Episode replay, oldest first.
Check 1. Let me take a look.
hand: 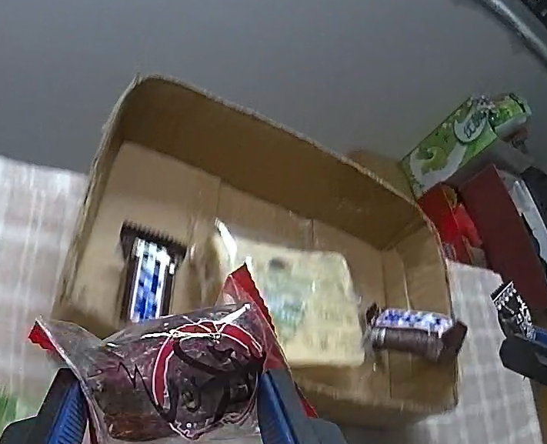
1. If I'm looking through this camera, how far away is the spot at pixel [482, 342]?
About 45.4 cm.
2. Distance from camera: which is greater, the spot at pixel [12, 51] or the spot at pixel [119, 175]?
The spot at pixel [12, 51].
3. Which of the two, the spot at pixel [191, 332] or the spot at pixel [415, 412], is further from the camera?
The spot at pixel [415, 412].
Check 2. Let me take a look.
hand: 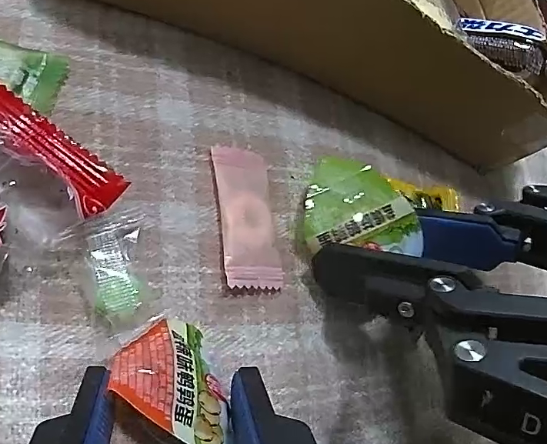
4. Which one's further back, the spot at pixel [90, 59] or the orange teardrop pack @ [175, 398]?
The spot at pixel [90, 59].
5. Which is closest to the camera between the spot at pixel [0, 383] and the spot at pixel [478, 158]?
The spot at pixel [0, 383].
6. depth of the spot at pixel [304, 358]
About 15.3 cm.
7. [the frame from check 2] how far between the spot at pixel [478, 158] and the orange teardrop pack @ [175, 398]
About 20.2 cm.
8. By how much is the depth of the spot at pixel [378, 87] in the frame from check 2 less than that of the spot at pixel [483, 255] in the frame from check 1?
72.5 cm.
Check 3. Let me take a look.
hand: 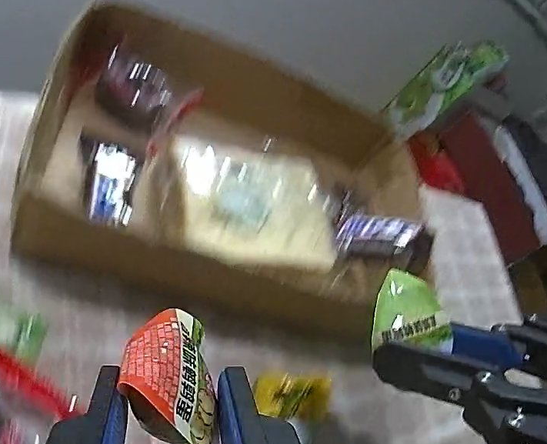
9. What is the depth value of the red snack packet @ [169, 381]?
About 10.3 cm.
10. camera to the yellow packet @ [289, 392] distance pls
About 26.0 cm.
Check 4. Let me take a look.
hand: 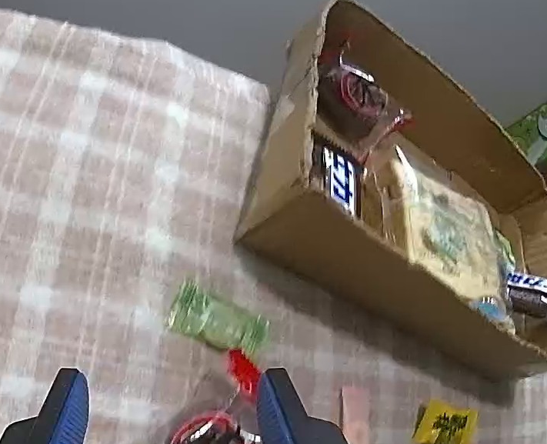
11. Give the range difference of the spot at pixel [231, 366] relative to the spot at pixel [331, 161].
About -7.1 cm.
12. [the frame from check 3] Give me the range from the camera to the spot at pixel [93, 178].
About 24.2 cm.
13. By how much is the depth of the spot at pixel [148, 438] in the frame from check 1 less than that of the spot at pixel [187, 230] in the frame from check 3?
14.4 cm.
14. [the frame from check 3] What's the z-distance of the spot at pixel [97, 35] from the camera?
About 28.8 cm.
